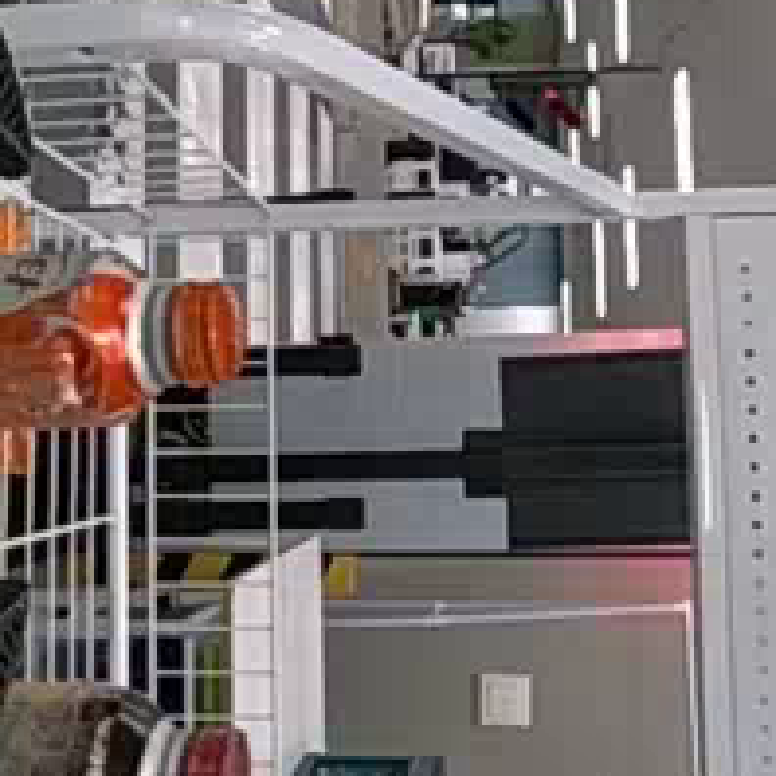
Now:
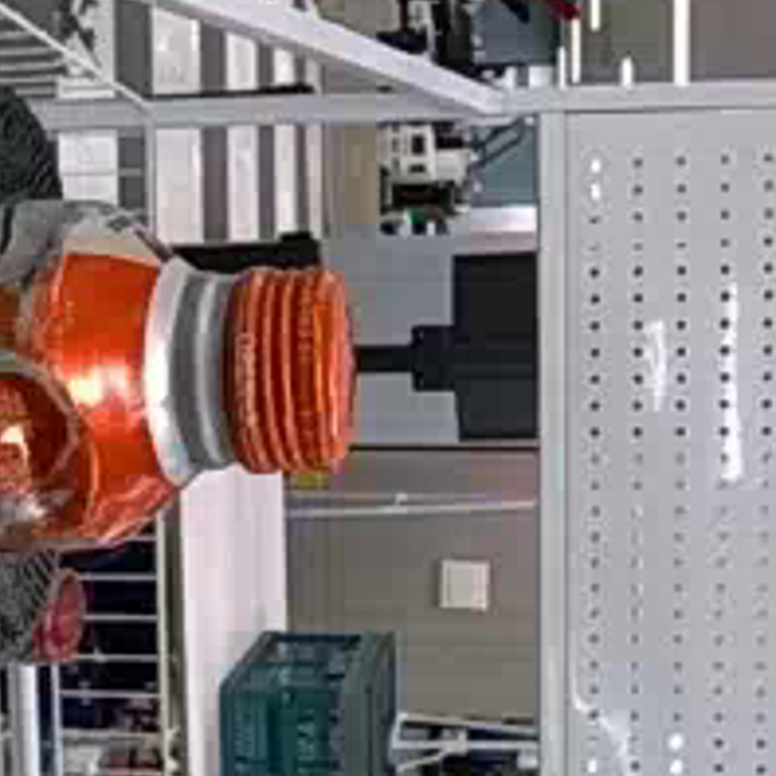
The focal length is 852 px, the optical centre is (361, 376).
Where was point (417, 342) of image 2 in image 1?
[467, 448]
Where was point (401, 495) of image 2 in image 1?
[440, 605]
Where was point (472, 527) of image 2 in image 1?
[515, 637]
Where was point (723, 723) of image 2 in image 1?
out of view
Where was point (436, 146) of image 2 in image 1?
[444, 249]
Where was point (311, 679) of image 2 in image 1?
out of view
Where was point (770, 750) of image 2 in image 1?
out of view
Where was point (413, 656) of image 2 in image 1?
out of view
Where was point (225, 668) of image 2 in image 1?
out of view
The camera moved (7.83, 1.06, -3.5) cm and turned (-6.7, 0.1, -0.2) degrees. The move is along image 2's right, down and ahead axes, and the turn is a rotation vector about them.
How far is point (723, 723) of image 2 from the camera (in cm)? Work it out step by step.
Same point in image 1: out of view, so can't triangulate
Depth by eye: about 50.9 cm
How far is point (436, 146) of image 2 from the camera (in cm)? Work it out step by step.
Same point in image 1: (444, 249)
Lens distortion: small
With the camera's turn undone = (444, 249) rotated by (6.7, -0.1, 0.2) degrees = (445, 145)
Shift in x = 445 - 436 = 9 px, too small to triangulate
Depth by eye: about 836.2 cm
